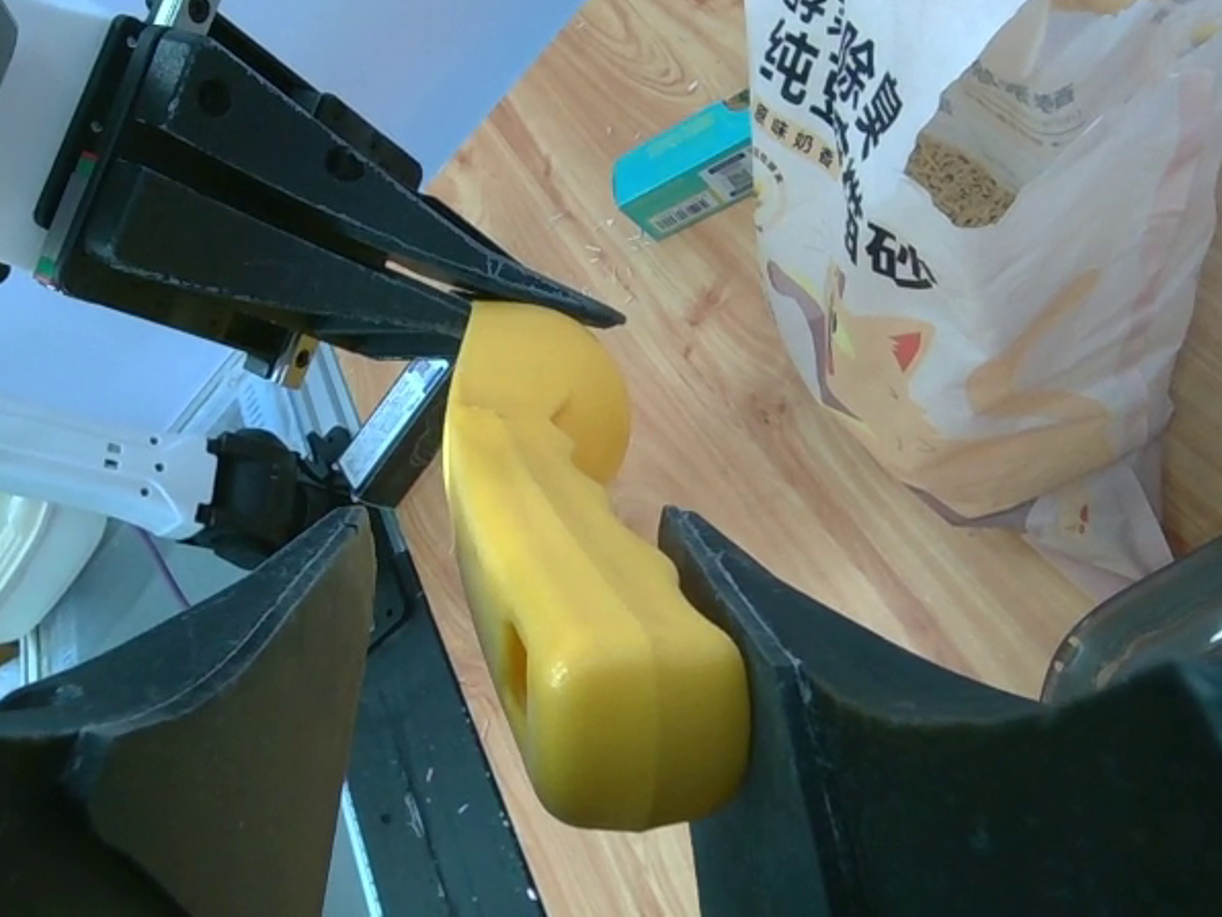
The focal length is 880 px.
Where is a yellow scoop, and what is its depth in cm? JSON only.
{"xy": [616, 665], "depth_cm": 9.4}
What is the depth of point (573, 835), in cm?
50.3
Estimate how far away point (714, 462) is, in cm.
51.9
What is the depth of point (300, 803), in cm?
10.2
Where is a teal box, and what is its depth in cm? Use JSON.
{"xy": [683, 177], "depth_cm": 54.4}
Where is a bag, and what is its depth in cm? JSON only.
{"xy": [991, 132], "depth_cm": 24.3}
